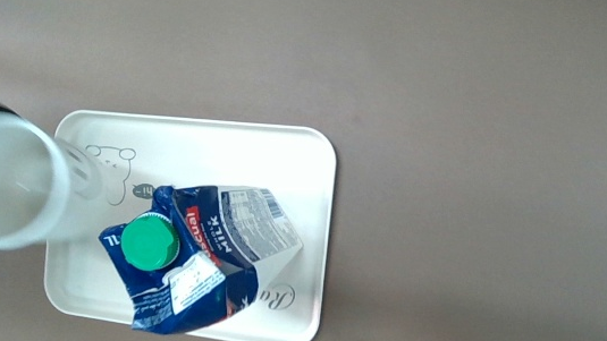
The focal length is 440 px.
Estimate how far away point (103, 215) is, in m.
0.477
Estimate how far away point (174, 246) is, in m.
0.251
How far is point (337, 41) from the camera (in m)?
0.433
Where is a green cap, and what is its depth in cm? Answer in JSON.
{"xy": [150, 239], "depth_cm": 25.1}
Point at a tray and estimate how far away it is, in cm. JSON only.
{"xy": [150, 153], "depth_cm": 46.6}
